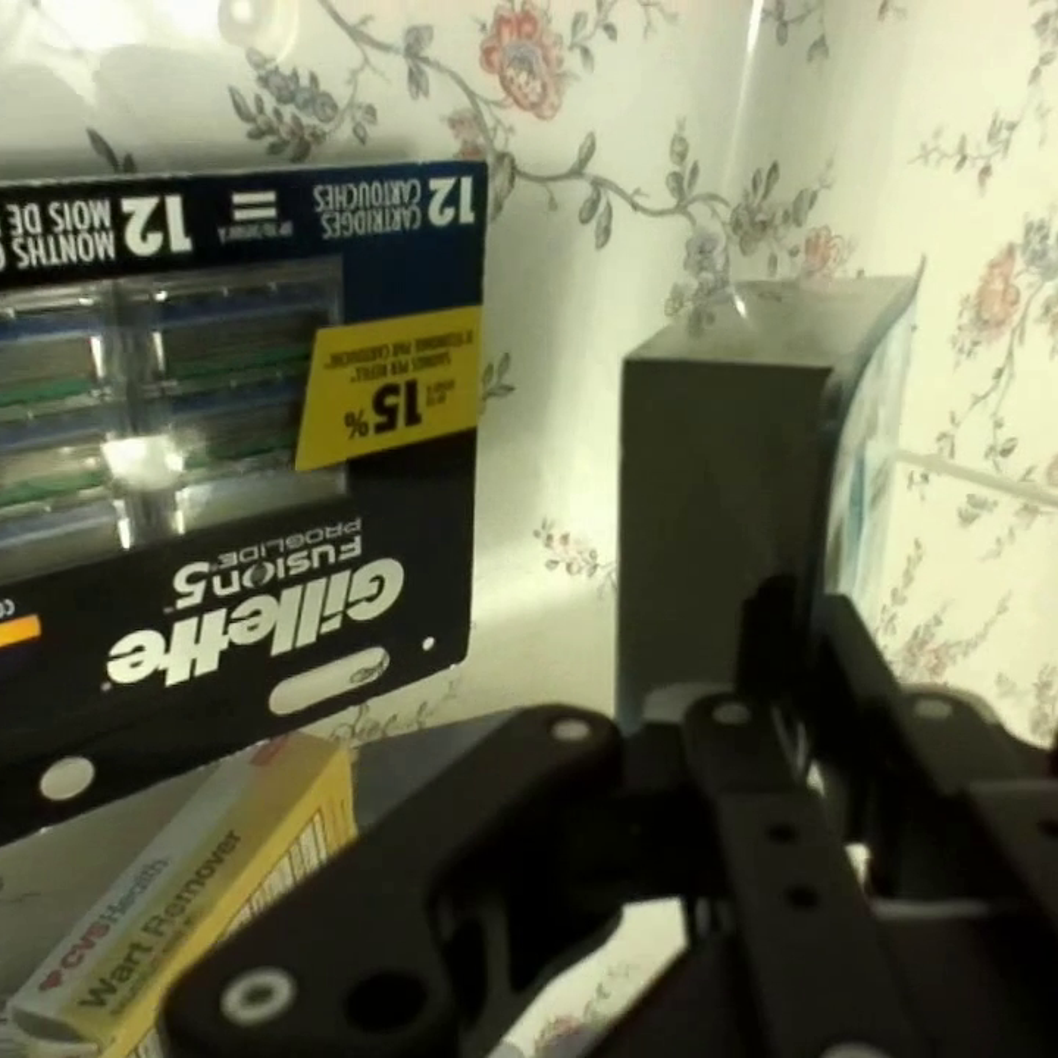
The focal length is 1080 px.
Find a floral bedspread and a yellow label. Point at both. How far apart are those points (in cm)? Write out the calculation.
Floral bedspread: pixel (720, 141), depth ≈ 28.3 cm
Yellow label: pixel (394, 379), depth ≈ 23.1 cm
Gap in the image plane ≈ 10.3 cm
Depth gap = 28.3 - 23.1 = 5.2 cm
Total distance = √(gap in the image plane² + depth gap²) = √(10.3² + 5.2²) = 11.5 cm
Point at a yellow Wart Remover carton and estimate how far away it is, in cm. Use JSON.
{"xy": [263, 820], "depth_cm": 24.4}
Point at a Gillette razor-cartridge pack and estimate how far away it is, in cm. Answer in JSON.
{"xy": [68, 413], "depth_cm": 18.8}
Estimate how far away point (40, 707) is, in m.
0.208
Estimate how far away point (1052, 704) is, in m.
0.604
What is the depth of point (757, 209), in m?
0.303
